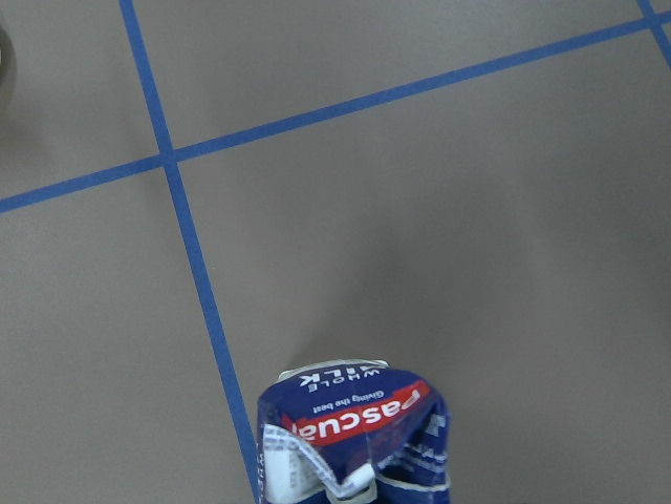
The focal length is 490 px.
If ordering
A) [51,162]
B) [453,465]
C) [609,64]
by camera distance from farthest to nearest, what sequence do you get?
1. [609,64]
2. [51,162]
3. [453,465]

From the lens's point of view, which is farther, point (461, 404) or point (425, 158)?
point (425, 158)

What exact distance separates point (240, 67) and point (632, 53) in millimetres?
311

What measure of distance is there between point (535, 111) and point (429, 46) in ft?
0.32

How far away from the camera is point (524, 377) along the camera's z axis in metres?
0.34

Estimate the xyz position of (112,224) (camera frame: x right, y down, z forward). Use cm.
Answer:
(-16.1, -2.2, 35.1)

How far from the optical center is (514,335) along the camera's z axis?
34.5 centimetres

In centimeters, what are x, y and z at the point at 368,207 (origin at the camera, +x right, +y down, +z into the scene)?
(2.4, -3.4, 35.9)

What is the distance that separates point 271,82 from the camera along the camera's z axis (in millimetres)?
374

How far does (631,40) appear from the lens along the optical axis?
0.39 metres

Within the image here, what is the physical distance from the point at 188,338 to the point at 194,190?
0.351 feet

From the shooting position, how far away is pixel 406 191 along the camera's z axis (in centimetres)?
36.1

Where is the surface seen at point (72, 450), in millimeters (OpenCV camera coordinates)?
(-176, 132, 325)

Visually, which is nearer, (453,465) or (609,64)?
(453,465)

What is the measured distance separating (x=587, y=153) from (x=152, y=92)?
33.4 centimetres

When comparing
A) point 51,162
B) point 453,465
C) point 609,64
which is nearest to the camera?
point 453,465

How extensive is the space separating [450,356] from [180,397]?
0.617 feet

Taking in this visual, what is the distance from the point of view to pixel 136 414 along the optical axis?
0.33 meters

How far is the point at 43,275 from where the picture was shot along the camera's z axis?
13.53 inches

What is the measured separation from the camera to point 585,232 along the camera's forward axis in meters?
0.36

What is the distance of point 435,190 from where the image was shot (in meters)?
0.36

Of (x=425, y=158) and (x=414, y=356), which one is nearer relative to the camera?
(x=414, y=356)

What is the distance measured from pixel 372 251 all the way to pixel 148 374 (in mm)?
178
